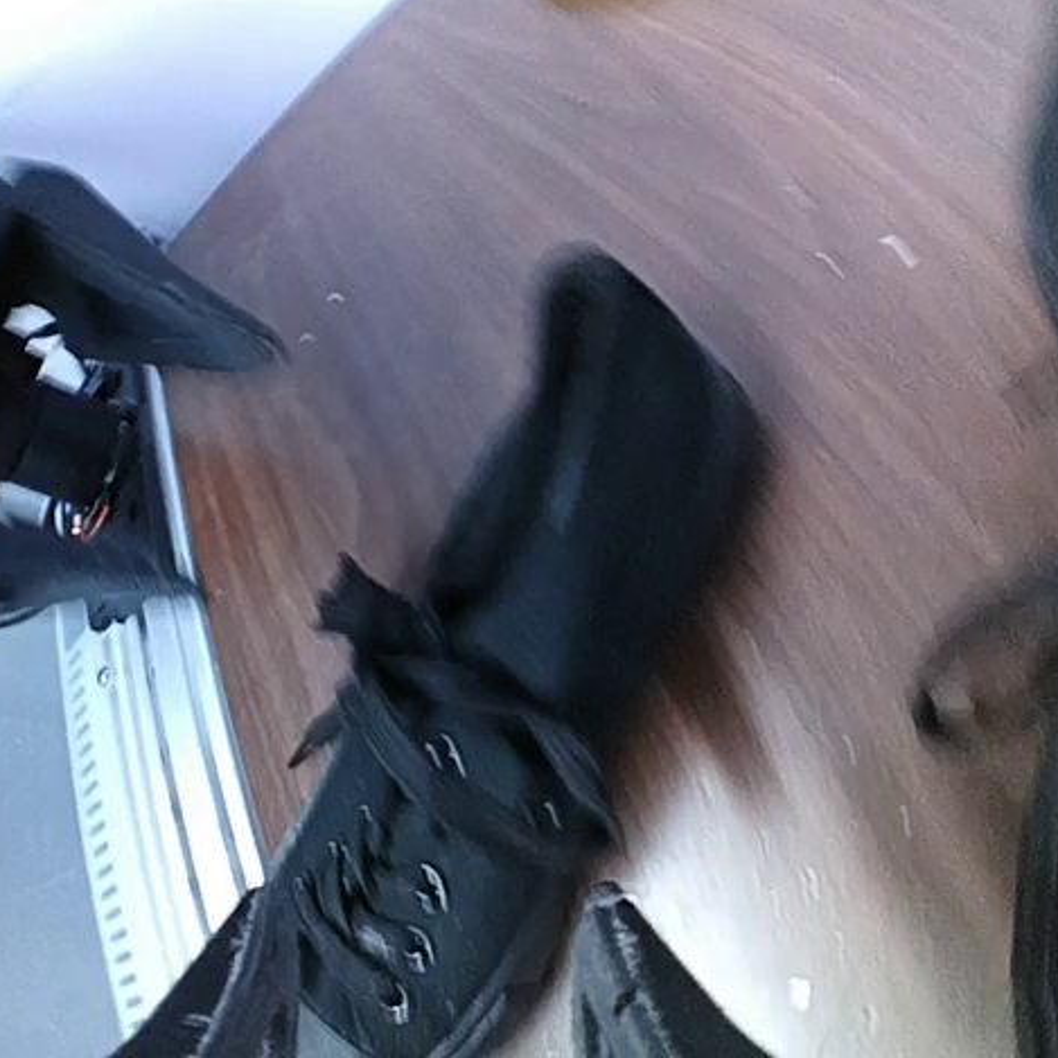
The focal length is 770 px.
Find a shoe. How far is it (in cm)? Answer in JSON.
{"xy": [404, 923], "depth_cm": 16.5}
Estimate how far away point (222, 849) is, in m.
0.277
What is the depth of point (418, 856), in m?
0.167
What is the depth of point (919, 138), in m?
0.178
